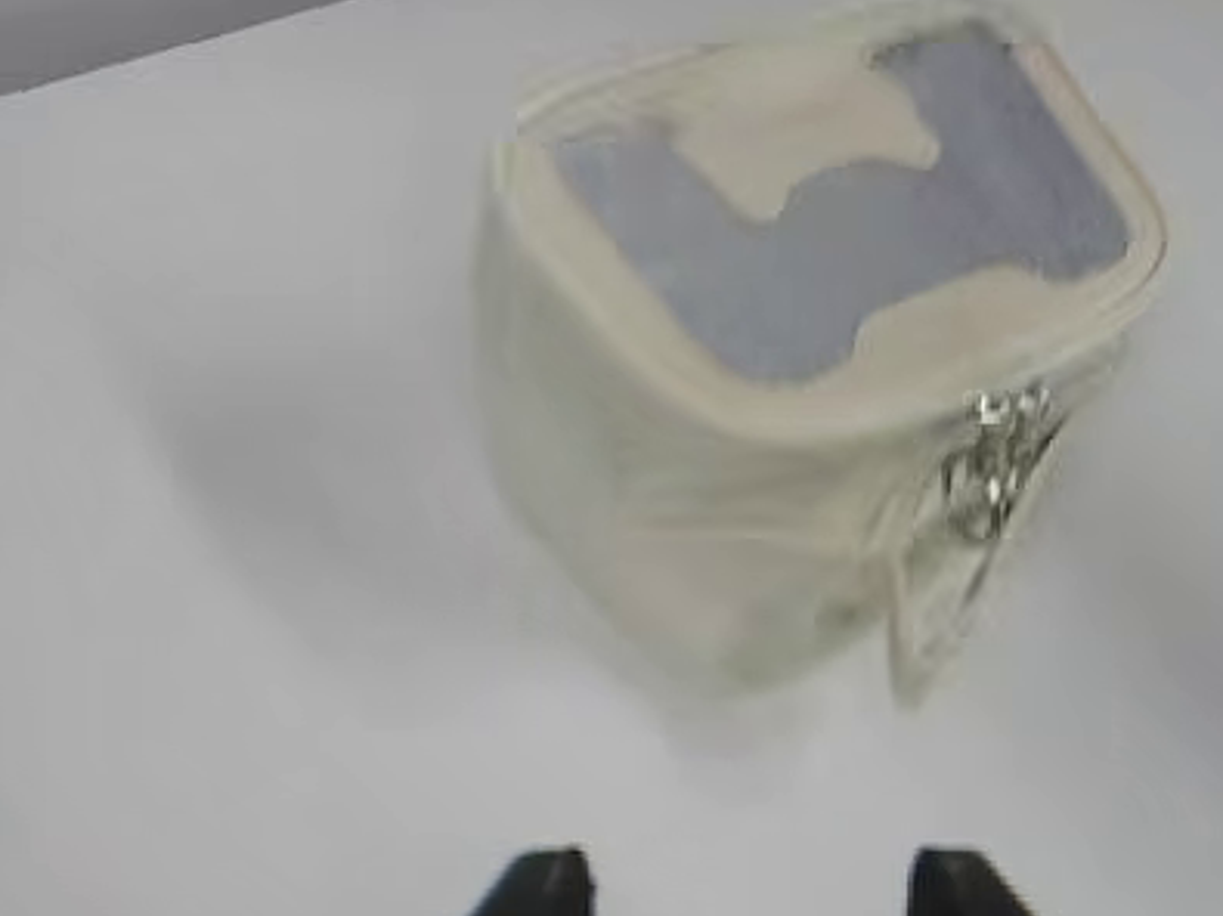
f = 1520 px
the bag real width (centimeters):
19.9
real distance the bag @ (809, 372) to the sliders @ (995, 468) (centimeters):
7.8
